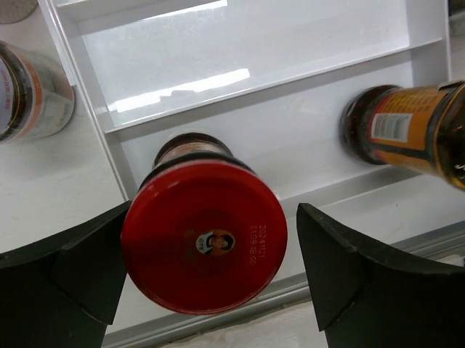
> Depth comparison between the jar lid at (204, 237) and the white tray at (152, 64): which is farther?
white tray
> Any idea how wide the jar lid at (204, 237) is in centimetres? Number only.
6.0
